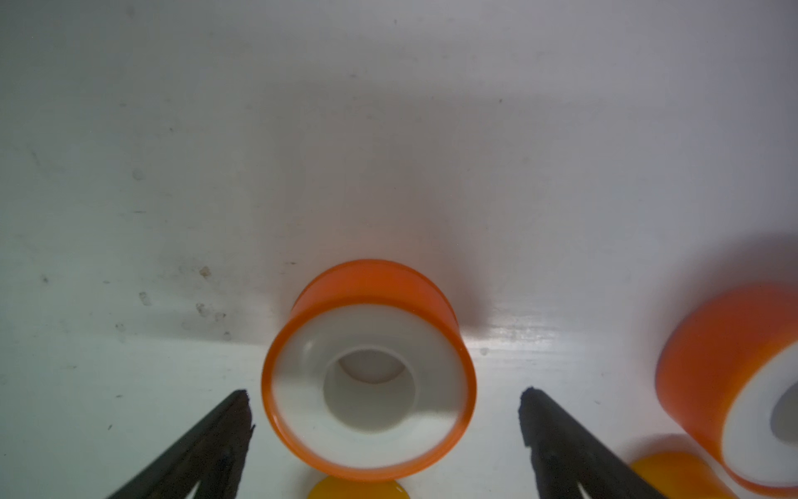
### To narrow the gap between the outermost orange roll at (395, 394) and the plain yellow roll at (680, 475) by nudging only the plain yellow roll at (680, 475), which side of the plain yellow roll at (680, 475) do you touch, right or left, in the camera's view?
right

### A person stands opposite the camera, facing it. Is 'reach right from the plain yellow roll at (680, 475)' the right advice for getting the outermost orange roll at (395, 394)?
yes

